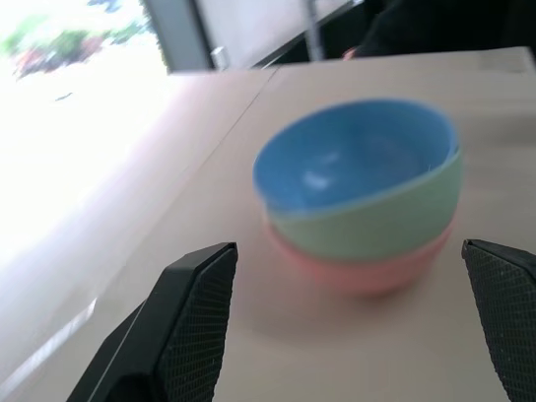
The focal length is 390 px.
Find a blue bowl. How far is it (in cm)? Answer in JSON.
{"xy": [349, 152], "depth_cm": 31.6}
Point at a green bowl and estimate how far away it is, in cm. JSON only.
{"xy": [390, 224], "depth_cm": 21.3}
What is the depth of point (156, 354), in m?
0.06
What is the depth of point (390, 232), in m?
0.22
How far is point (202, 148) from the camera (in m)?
0.47
